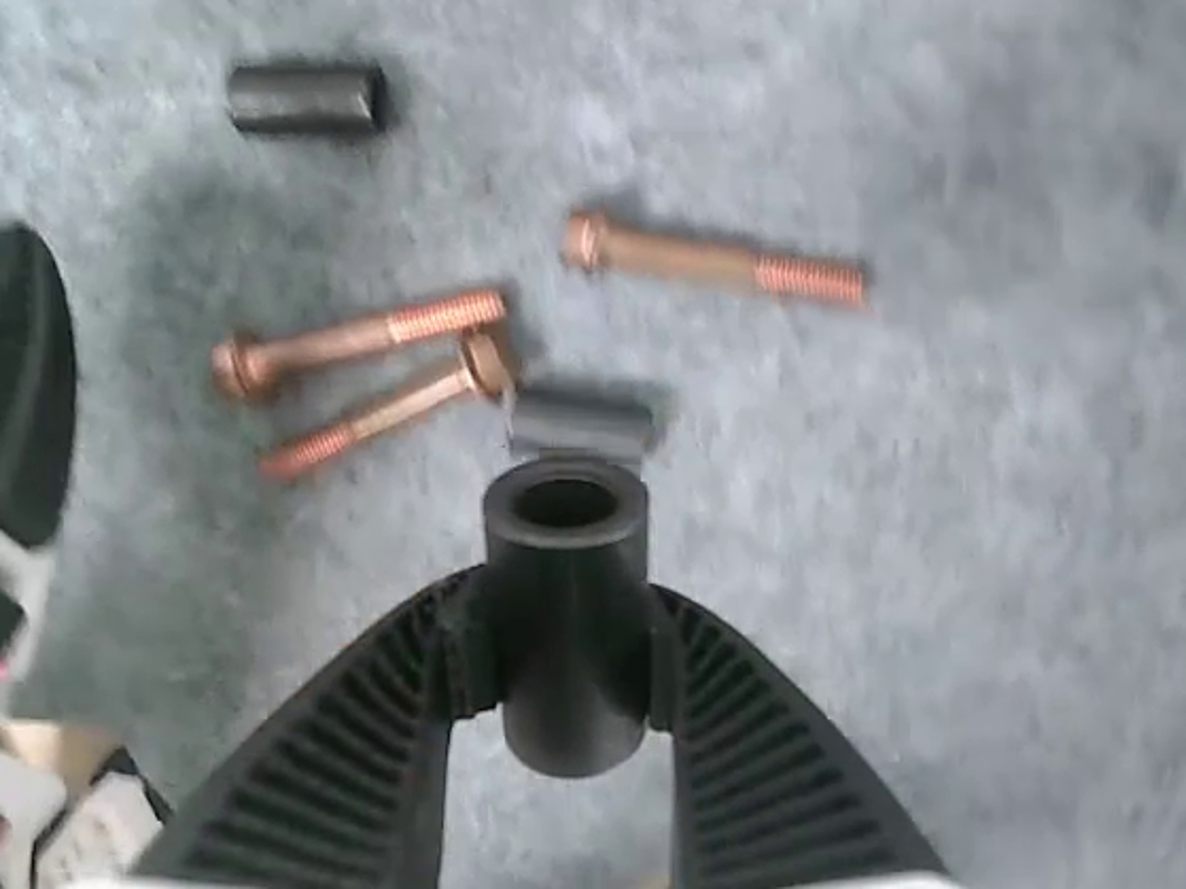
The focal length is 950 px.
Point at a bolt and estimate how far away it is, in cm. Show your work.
Position in the image: (251, 368)
Endpoints: (213, 373), (496, 322)
Size in the image = √((496 - 213)² + (373 - 322)²) = 288 px
Real size ≈ 7.1 cm
Depth = focal length × real size / size in the image = 950 × 7.1 / 288 = 23.4 cm
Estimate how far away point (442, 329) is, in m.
0.240
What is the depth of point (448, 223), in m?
0.243
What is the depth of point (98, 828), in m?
0.272
